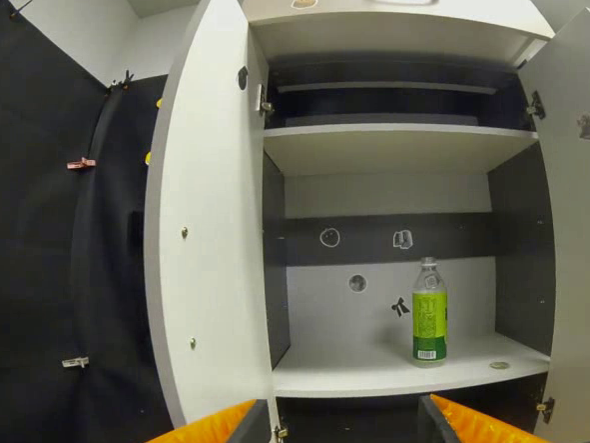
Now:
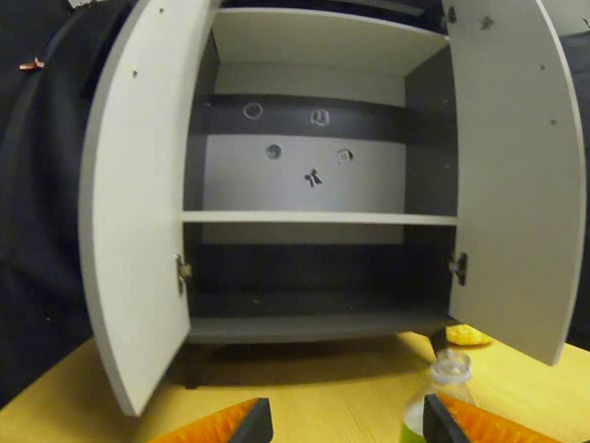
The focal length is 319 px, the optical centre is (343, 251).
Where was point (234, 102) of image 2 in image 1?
[308, 228]
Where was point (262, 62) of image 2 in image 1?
[330, 173]
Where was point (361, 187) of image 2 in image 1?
[451, 314]
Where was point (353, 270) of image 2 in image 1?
hidden
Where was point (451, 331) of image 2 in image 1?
hidden
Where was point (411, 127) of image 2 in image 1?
[501, 234]
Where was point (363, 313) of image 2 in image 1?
out of view
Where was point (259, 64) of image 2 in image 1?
[327, 175]
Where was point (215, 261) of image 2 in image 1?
hidden
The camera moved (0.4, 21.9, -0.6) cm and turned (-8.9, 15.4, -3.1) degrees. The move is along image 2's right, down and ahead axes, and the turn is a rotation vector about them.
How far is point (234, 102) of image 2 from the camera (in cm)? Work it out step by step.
In image 1: (308, 228)
Lens distortion: too large to triangulate
Depth by eye ≈ 66.1 cm
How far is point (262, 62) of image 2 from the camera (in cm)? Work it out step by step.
In image 1: (330, 173)
Lens distortion: too large to triangulate
Depth by eye ≈ 65.0 cm
